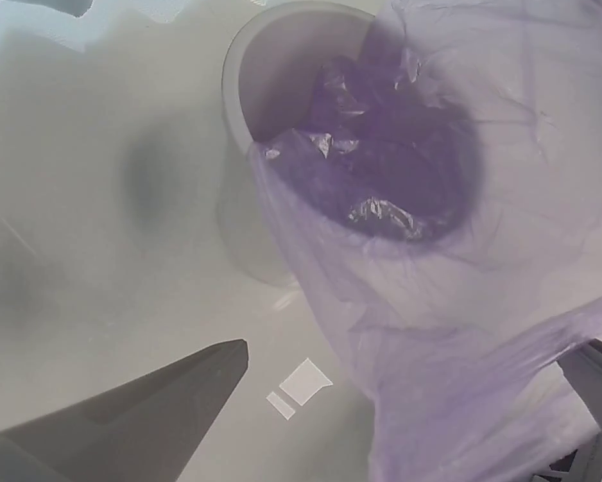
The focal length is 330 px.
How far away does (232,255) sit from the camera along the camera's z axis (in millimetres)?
403

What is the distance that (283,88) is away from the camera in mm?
309

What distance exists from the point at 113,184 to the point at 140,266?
0.101m

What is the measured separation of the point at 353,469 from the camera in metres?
0.354

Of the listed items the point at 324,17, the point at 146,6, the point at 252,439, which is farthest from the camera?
the point at 146,6

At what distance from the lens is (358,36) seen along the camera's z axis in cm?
26.9

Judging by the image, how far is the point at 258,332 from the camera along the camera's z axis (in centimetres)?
38.6

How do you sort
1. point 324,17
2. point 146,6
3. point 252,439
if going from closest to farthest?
1. point 324,17
2. point 252,439
3. point 146,6

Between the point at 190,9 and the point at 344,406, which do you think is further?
the point at 190,9

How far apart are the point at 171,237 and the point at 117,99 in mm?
200

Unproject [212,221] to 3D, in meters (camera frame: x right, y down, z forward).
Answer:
(-0.107, -0.021, 0.407)

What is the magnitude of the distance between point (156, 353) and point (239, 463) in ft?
0.456

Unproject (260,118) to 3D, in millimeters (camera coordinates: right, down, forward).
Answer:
(-44, -119, 322)

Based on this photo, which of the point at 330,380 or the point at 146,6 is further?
the point at 146,6

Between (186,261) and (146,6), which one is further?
(146,6)

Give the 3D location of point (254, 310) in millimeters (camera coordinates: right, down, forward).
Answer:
(-54, 79, 393)

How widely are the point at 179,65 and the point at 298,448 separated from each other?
514 millimetres

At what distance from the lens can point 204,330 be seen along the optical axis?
37.0 cm

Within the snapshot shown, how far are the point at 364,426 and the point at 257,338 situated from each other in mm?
162

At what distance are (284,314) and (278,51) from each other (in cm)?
28.3

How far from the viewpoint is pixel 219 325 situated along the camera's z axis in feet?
1.234

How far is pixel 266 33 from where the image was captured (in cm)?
21.7

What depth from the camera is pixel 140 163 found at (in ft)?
1.300
